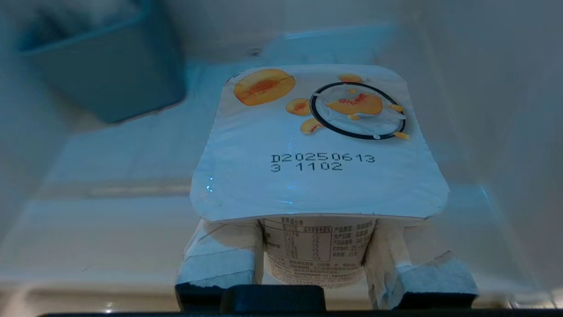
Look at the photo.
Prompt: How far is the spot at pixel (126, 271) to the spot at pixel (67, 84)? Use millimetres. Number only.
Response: 136

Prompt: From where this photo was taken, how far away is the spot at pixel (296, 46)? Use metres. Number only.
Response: 0.263

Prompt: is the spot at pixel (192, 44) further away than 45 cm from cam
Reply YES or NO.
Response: NO

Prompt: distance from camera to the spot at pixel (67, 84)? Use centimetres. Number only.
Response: 20.6

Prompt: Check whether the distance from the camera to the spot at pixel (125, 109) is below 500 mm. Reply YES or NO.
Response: YES

